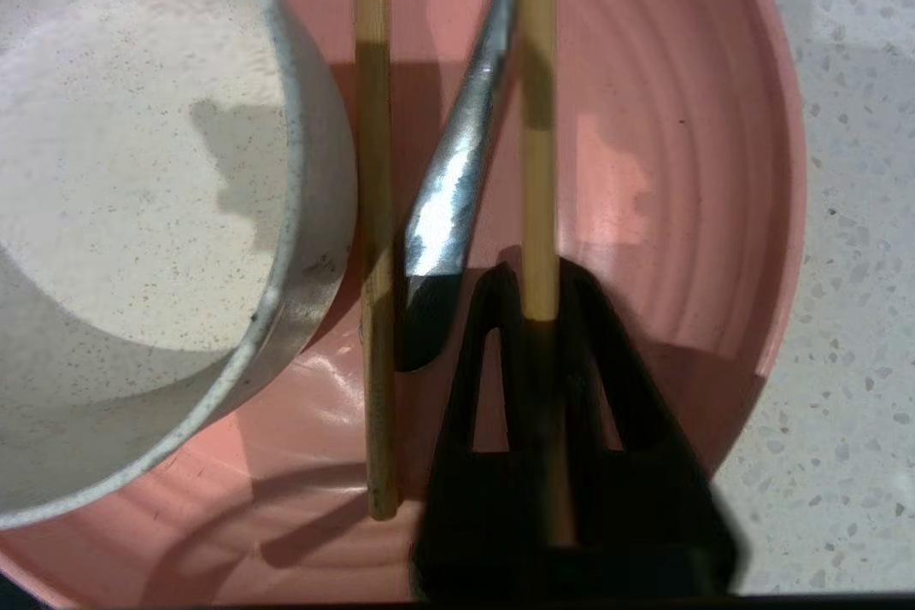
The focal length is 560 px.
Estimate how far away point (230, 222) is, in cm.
13.8
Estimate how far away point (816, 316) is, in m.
0.149
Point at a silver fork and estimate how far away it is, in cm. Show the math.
Position in the image: (450, 190)
Edge pixels: (425, 176), (481, 188)
Size in the image = sqrt((481 - 425)^2 + (188 - 176)^2) = 57 px
True size ≈ 1.4 cm
Depth = focal length * true size / size in the image = 560 * 1.4 / 57 = 13.8 cm
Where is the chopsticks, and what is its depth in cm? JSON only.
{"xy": [535, 166], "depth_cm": 11.4}
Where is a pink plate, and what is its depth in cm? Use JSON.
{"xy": [698, 209], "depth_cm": 12.6}
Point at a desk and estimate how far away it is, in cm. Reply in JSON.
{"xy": [903, 250], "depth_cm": 14.7}
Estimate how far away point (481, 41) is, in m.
0.128
